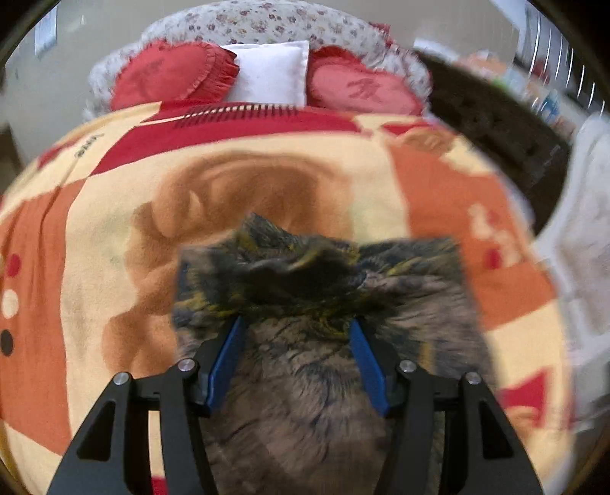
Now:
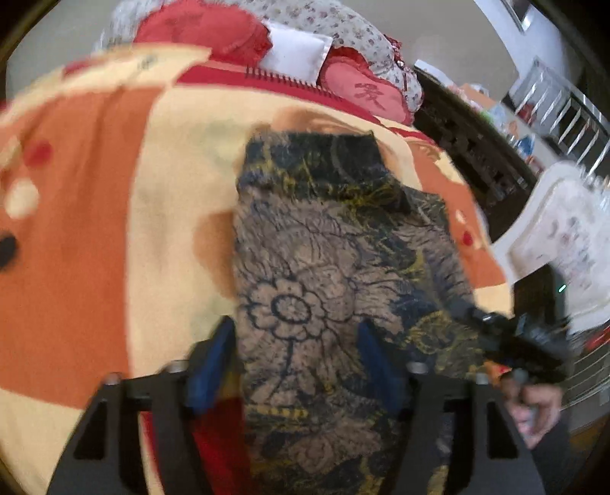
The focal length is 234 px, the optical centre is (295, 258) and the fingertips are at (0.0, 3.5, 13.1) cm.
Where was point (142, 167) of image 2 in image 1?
[65, 277]
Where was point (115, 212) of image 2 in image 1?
[54, 318]
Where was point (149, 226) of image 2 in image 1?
[74, 333]
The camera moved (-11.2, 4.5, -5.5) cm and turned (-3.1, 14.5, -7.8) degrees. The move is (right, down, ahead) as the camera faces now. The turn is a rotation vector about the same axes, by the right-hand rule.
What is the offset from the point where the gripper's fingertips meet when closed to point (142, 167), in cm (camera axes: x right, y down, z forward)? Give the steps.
Same point in image 1: (65, 277)
Lens distortion: too large to triangulate
Depth: about 12.9 cm
Right of the camera: about -10.7 cm
Down from the camera: about -6.4 cm
Offset = (right, down, depth) - fingertips = (-10.7, -6.4, 12.9) - (0.0, 3.5, 13.1) = (-10.7, -9.9, -0.2) cm
Between the fingers? no
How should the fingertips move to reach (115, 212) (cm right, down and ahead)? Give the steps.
Same point in image 1: (54, 318)
Lens distortion: too large to triangulate
Depth: about 11.1 cm
Right of the camera: about -11.1 cm
Down from the camera: about -2.9 cm
Offset = (right, down, depth) - fingertips = (-11.1, -2.9, 11.1) - (0.0, 3.5, 13.1) = (-11.1, -6.4, -2.0) cm
Between the fingers? no
